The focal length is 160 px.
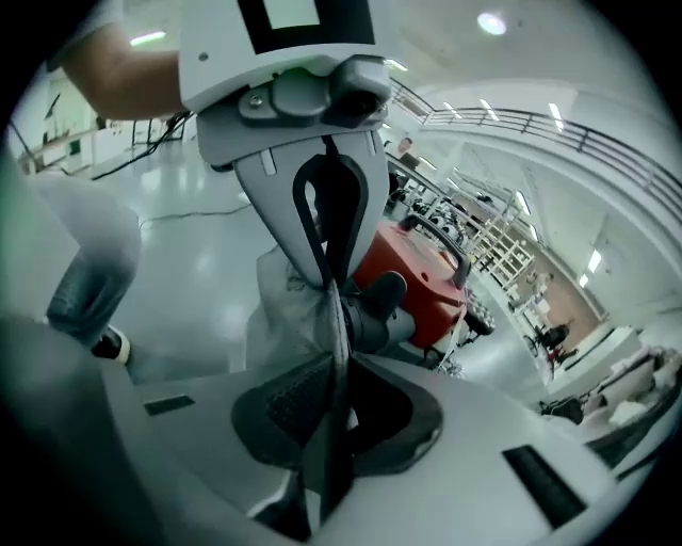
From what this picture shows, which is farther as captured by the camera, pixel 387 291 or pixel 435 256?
pixel 435 256

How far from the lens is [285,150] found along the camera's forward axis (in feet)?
0.255

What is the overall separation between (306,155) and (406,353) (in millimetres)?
205

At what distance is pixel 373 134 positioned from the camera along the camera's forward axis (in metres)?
0.091

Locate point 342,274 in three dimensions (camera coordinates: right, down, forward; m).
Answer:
(0.000, 0.002, 0.128)

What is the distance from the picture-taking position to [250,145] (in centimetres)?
7.1

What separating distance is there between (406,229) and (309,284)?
216 mm

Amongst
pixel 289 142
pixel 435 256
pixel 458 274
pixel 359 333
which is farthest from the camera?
pixel 435 256

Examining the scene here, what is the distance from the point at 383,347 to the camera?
15.1 cm

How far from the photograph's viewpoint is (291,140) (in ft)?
0.252

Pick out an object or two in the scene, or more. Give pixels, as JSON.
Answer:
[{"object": "bag", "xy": [283, 310]}]

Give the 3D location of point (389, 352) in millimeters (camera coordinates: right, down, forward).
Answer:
(53, 89, 166)

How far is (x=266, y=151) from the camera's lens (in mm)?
75

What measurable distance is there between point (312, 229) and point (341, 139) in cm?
6.3

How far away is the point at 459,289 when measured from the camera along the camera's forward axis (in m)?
0.188

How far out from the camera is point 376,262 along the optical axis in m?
0.180

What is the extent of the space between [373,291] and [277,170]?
121 mm

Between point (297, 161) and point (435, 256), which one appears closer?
point (297, 161)
